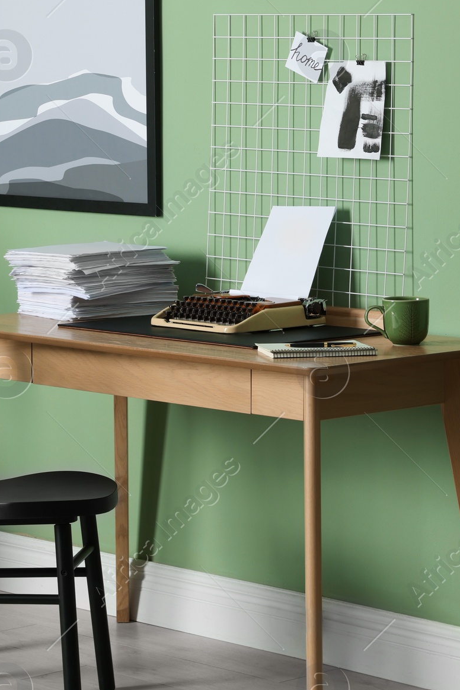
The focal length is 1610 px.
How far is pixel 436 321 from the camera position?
344cm

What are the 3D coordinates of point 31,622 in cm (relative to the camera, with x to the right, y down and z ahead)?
(-49, 68, 400)

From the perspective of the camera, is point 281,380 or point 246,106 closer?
point 281,380

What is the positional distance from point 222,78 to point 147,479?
3.34 feet

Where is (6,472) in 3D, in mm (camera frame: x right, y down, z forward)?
(-599, 341, 4338)

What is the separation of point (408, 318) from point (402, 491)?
1.58 ft

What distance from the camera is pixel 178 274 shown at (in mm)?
3907

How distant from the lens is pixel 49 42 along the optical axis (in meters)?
4.08

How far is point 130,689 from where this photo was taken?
348 cm

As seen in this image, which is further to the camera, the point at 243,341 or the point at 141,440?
the point at 141,440

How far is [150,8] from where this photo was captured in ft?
12.6

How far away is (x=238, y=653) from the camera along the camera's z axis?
3767mm

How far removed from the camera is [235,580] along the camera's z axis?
12.7 ft

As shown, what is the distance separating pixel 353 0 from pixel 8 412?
153cm

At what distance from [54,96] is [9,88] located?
6.9 inches

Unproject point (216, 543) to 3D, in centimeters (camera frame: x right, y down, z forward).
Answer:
(-3, 47, 391)

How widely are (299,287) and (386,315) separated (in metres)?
0.31

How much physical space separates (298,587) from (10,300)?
3.69 feet

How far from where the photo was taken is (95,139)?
13.2ft

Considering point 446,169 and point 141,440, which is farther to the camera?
point 141,440

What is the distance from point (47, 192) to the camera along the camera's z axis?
4.15 metres
